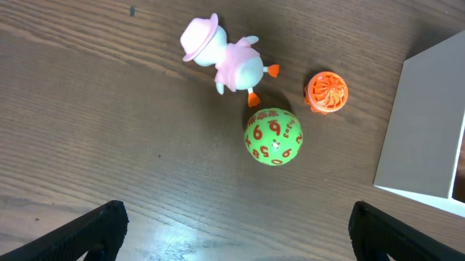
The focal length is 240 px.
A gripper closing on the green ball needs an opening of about 6 cm.
